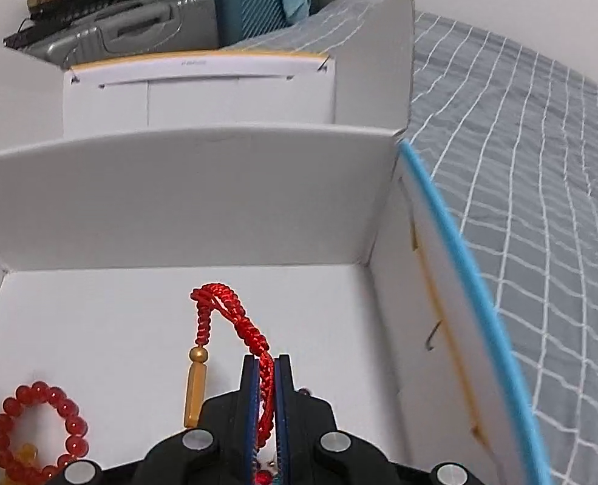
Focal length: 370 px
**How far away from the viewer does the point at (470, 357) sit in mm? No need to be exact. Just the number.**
140

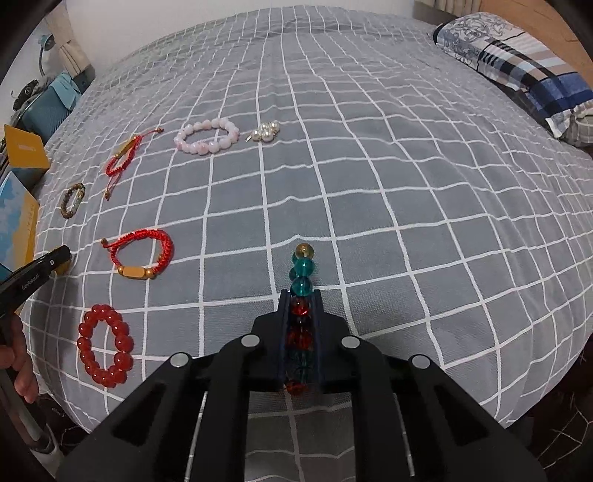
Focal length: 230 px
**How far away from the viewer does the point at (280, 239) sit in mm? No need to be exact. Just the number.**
161

